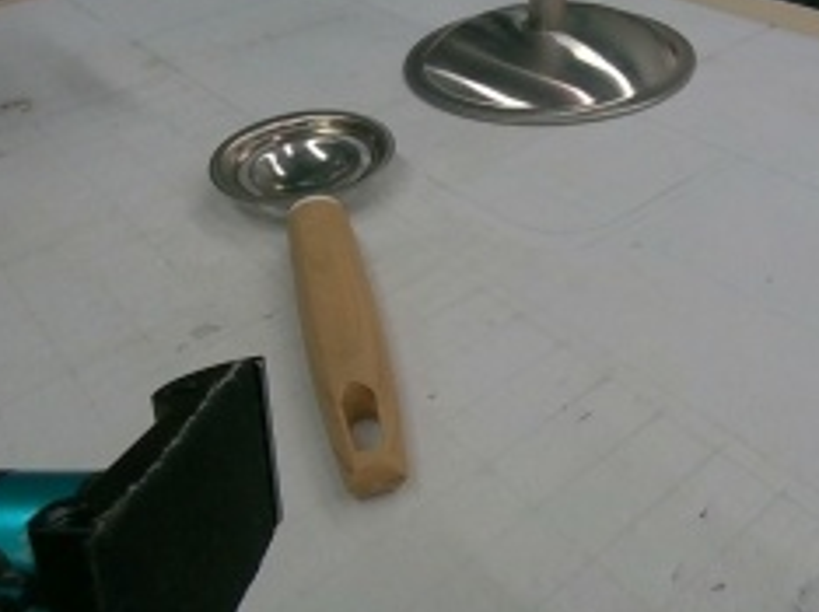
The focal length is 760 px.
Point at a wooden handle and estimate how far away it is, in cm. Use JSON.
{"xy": [341, 323], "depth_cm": 22.1}
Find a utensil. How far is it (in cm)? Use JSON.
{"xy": [299, 159], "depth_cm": 31.3}
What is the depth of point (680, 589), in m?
0.173
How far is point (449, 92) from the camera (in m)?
0.361
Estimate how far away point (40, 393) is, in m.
0.232
